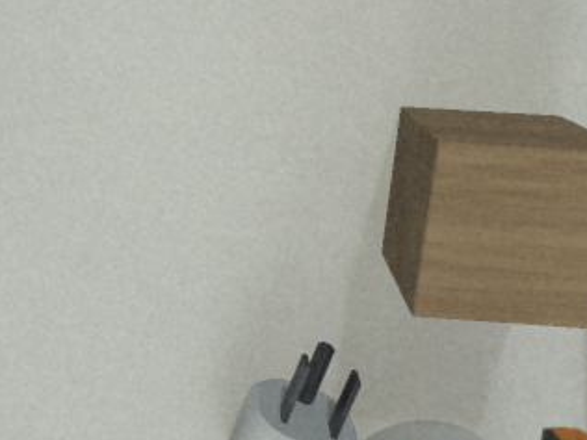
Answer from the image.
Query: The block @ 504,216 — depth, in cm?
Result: Somewhere near 15.9cm.
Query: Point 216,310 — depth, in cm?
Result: Somewhere near 20.3cm.
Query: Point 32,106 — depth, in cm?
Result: Somewhere near 18.3cm.
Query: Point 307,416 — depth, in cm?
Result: Somewhere near 19.5cm.
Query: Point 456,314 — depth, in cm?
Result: Somewhere near 16.6cm.
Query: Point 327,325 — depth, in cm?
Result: Somewhere near 20.7cm.
